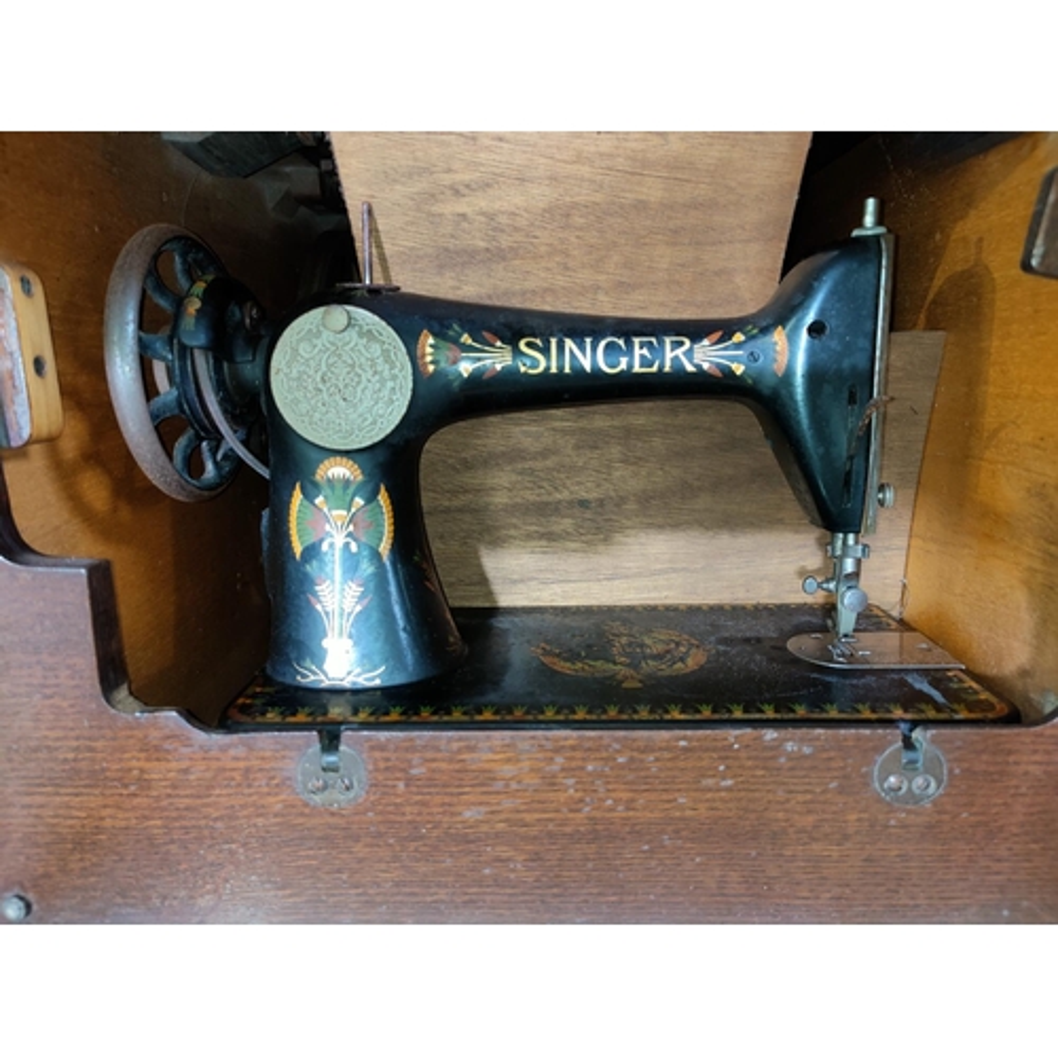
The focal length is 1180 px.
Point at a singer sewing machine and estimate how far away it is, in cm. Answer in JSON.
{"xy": [481, 365], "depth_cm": 56.5}
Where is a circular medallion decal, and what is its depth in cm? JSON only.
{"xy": [341, 377], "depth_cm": 55.4}
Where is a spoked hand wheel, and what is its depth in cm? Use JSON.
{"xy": [180, 373], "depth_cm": 56.5}
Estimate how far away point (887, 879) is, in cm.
53.5
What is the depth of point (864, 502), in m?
0.579
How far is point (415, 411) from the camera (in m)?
0.565
